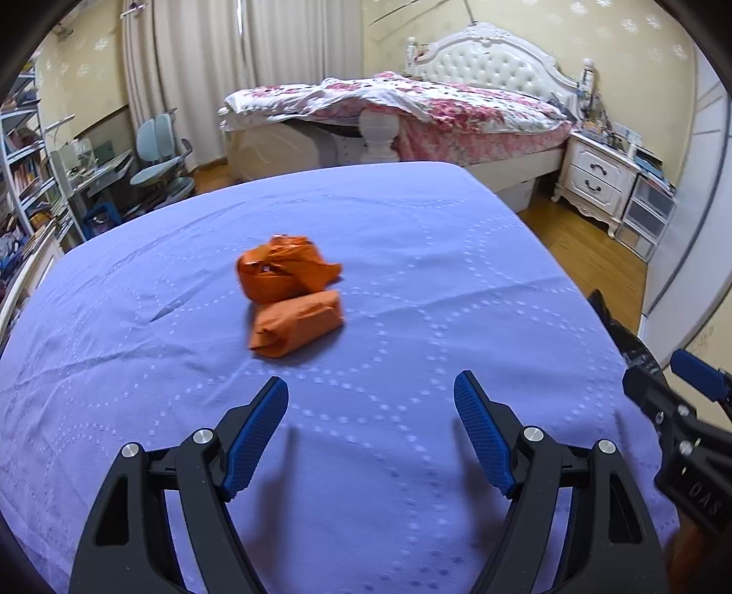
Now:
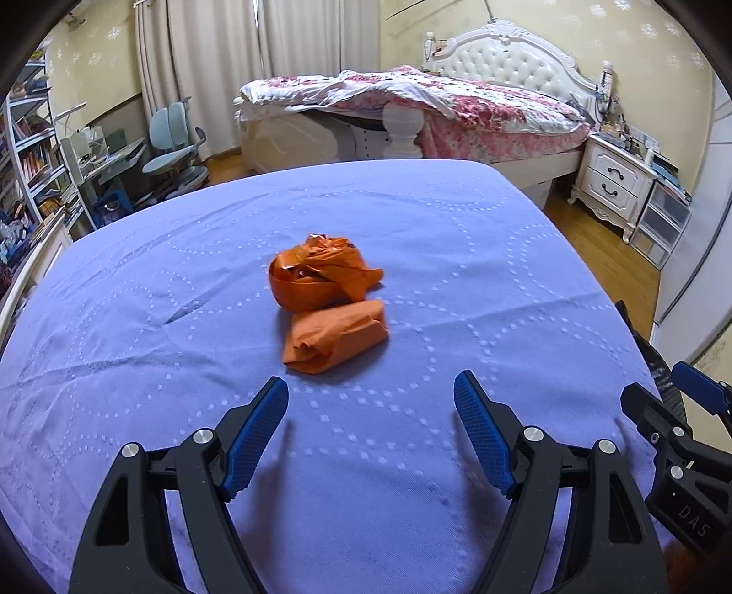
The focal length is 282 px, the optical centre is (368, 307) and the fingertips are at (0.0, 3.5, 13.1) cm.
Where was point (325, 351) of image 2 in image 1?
[284, 335]
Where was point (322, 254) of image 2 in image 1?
[282, 251]
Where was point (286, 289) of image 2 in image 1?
[251, 283]
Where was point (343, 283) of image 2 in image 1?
[301, 276]
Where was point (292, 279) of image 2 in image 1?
[256, 273]
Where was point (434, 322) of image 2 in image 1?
[387, 309]
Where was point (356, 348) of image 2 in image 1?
[311, 333]
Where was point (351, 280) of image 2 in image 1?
[308, 273]
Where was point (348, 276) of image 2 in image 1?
[305, 269]
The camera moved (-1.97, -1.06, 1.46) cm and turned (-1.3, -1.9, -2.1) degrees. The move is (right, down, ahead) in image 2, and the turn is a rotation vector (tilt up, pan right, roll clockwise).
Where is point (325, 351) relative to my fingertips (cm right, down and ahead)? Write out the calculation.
In image 1: (284, 335)
Lens distortion: small
With the camera's turn undone = (284, 335) rotated by (1.3, 1.9, 2.1) degrees = (293, 325)
Disparity in x = 293 - 325 = -32 px
Pixels from centre = 293 - 368 = -75 px
Depth = (focal length * move right - pixels from centre * move ahead) / disparity = (282 * (-1.97) - (-75) * 1.46) / (-32) = (-555.54 - (-109.5)) / (-32) = -446.04 / (-32) = 13.9 cm
Right of the camera = (x - centre x) * depth / focal length = (325 - 368) * 13.9 / 282 = -2.1 cm
Down from the camera = (y - centre y) * depth / focal length = (351 - 307) * 13.9 / 282 = 2.2 cm
From the fingertips = (right, down, depth) - fingertips = (-2.1, 2.2, 13.9) - (0.0, 3.5, 13.1) = (-2.1, -1.3, 0.8) cm
Between the fingers? maybe
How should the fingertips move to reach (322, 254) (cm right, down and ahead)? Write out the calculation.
In image 1: (282, 251)
Lens distortion: too large to triangulate
Depth ≈ 13.8 cm
Right of the camera = (x - centre x) * depth / focal length = (322 - 368) * 13.8 / 282 = -2.3 cm
Down from the camera = (y - centre y) * depth / focal length = (254 - 307) * 13.8 / 282 = -2.6 cm
From the fingertips = (right, down, depth) - fingertips = (-2.3, -2.6, 13.8) - (0.0, 3.5, 13.1) = (-2.3, -6.1, 0.7) cm
Between the fingers? no
